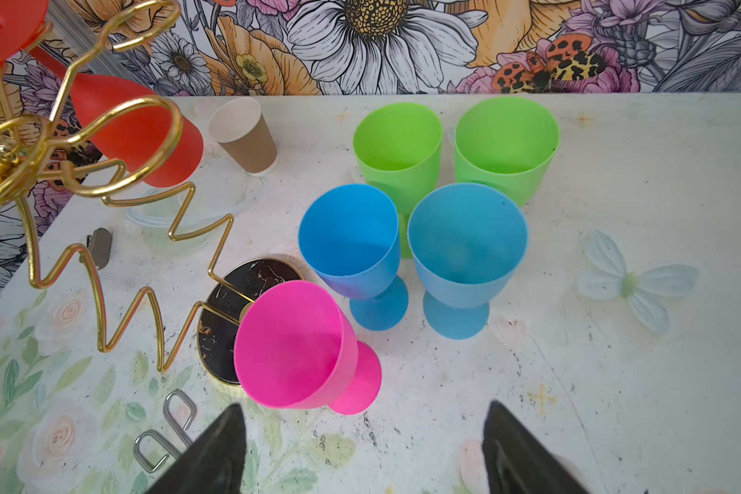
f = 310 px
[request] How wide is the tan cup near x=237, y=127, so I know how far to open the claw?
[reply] About 7.4 cm
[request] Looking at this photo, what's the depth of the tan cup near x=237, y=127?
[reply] About 49.7 cm
